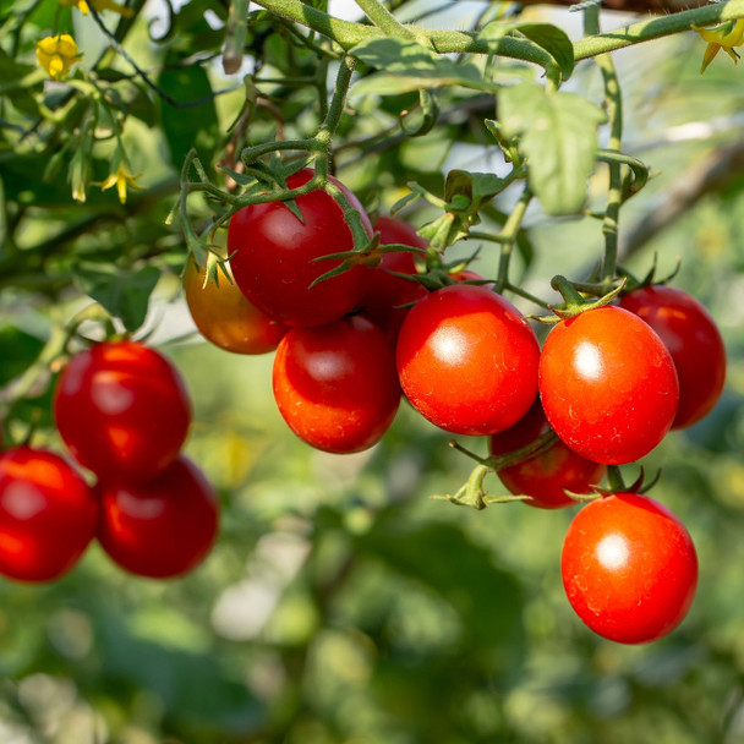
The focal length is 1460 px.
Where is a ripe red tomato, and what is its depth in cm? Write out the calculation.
Location: (608, 386)
Edge pixels: (583, 312), (633, 459)
Size in the image = sqrt((633 - 583)^2 + (459 - 312)^2) = 155 px
Real size ≈ 3.2 cm
Depth = focal length * real size / size in the image = 1460 * 3.2 / 155 = 30.1 cm
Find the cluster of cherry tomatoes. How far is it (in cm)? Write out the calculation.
Location: (479, 386)
Edge pixels: (229, 246), (695, 554)
Size in the image = sqrt((695 - 229)^2 + (554 - 246)^2) = 559 px
Real size ≈ 12.3 cm
Depth = focal length * real size / size in the image = 1460 * 12.3 / 559 = 32.1 cm
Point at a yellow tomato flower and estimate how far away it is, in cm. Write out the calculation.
Location: (58, 55)
Edge pixels: (53, 78), (65, 33)
Size in the image = sqrt((65 - 53)^2 + (78 - 33)^2) = 47 px
Real size ≈ 1.2 cm
Depth = focal length * real size / size in the image = 1460 * 1.2 / 47 = 37.3 cm
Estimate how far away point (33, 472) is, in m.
0.453
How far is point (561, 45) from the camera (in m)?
0.286
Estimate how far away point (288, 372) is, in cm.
33.5
